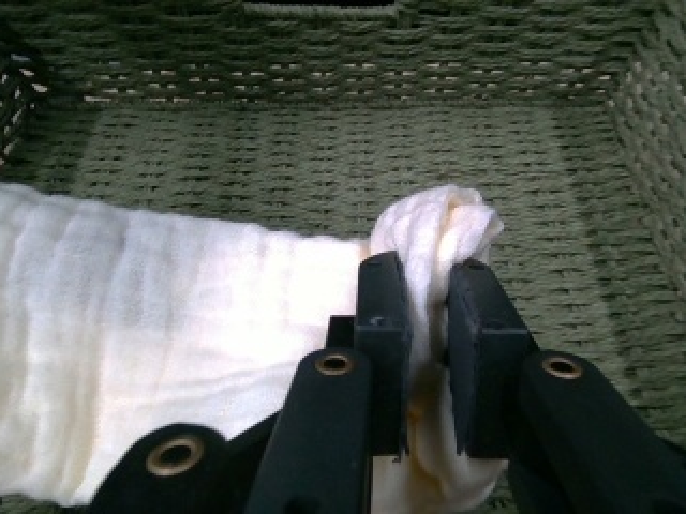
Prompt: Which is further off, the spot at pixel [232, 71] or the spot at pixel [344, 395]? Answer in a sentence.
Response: Of the spot at pixel [232, 71] and the spot at pixel [344, 395], the one farther from the camera is the spot at pixel [232, 71].

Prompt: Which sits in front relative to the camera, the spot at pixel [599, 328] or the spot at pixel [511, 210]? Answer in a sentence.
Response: The spot at pixel [599, 328] and the spot at pixel [511, 210] differ in depth, and the closer of them is the spot at pixel [599, 328].

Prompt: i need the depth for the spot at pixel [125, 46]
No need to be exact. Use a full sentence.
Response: The distance from the camera to the spot at pixel [125, 46] comes out to 11 in.

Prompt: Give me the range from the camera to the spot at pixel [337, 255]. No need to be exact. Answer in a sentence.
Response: The spot at pixel [337, 255] lies at roughly 4 in from the camera.

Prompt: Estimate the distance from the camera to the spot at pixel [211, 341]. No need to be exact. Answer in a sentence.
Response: The camera sees the spot at pixel [211, 341] at a depth of 4 in.

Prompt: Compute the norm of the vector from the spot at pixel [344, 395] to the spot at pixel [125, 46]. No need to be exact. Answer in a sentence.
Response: distance from the spot at pixel [344, 395] to the spot at pixel [125, 46] is roughly 11 in

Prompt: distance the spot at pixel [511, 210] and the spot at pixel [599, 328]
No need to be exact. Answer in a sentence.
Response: The distance of the spot at pixel [511, 210] from the spot at pixel [599, 328] is about 3 in.

